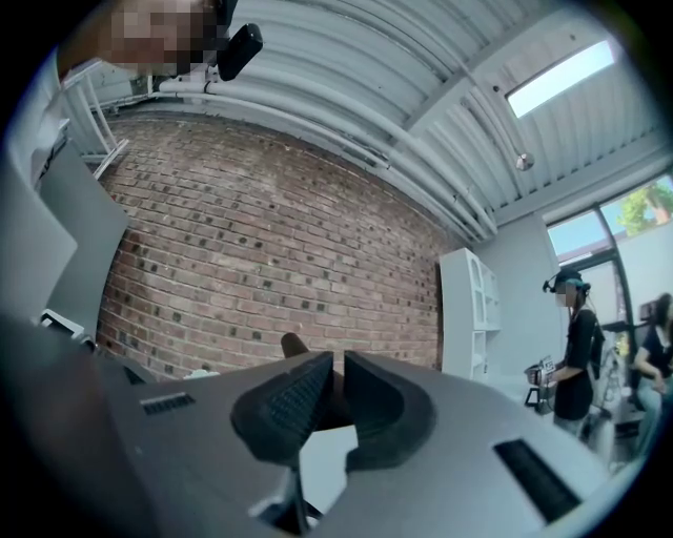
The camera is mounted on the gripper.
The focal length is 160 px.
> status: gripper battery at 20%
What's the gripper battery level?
The gripper battery is at 20%.
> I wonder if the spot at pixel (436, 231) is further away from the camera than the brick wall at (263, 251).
yes
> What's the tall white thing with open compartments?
It's a shelving unit.
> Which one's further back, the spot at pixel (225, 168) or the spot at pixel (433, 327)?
the spot at pixel (433, 327)
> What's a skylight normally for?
letting in daylight
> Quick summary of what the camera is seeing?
A fisheye view past dark gripper jaws into a bright room with a brick wall, white pipes along the ceiling, and a couple of people on the right.
